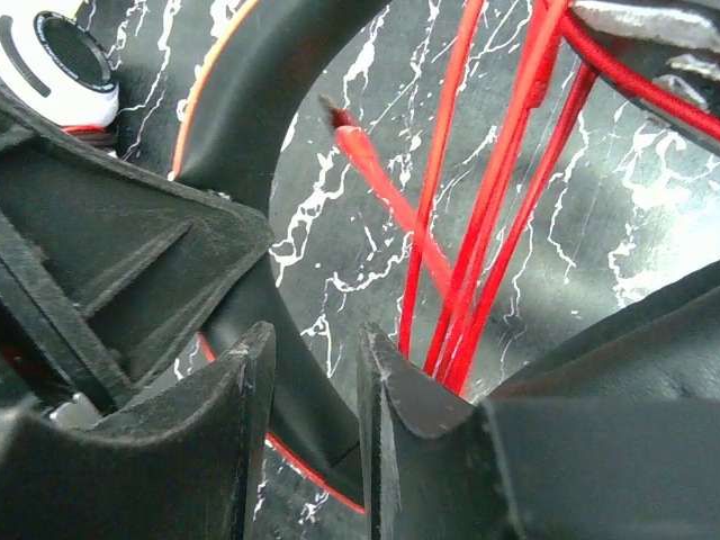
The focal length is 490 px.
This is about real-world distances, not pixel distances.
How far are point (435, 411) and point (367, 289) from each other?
23.9 cm

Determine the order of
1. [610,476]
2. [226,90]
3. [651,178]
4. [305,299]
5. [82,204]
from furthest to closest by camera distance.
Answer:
1. [305,299]
2. [651,178]
3. [226,90]
4. [82,204]
5. [610,476]

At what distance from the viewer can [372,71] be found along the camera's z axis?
0.32m

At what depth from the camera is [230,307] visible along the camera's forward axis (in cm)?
15.0

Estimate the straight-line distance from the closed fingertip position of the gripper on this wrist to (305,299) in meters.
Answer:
0.19

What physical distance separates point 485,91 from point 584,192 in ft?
0.27

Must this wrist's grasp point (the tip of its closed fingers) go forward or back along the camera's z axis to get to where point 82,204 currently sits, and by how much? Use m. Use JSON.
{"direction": "back", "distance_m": 0.032}

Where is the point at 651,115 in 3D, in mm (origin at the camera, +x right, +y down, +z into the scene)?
(152, -80, 259)

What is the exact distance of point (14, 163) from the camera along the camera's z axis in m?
0.10

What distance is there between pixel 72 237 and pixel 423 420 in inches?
3.67

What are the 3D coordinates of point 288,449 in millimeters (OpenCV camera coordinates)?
(-22, 54, 145)

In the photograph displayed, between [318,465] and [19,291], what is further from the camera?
[318,465]

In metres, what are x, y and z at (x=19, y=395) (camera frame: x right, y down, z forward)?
(-0.064, 0.023, 0.087)

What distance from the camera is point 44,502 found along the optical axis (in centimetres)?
3.8

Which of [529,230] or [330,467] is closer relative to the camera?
[330,467]

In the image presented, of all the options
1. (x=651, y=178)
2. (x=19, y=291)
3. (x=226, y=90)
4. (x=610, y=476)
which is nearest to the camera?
(x=610, y=476)

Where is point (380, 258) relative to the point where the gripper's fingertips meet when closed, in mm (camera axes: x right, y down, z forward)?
(28, -27, 167)

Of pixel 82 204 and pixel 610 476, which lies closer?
pixel 610 476

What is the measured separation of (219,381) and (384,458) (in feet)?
0.11

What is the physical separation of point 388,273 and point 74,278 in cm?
21.8

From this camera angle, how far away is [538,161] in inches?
11.16

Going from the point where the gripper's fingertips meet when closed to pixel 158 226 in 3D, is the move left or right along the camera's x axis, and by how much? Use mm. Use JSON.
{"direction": "left", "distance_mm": 41}

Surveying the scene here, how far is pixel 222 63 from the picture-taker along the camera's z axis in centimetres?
13.6

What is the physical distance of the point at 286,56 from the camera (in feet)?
0.44

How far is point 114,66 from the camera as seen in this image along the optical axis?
1.329 ft

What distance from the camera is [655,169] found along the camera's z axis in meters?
0.26

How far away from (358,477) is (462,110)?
0.758 ft
